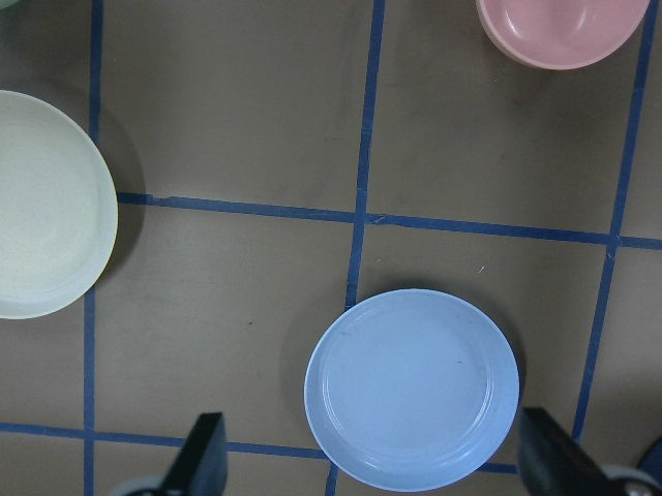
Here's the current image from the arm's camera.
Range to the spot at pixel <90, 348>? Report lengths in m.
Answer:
0.464 m
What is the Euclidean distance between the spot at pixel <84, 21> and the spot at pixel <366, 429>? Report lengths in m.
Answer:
0.460 m
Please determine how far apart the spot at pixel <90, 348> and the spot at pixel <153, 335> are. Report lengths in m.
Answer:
0.064 m
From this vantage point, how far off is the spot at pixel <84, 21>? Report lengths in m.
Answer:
0.419 m
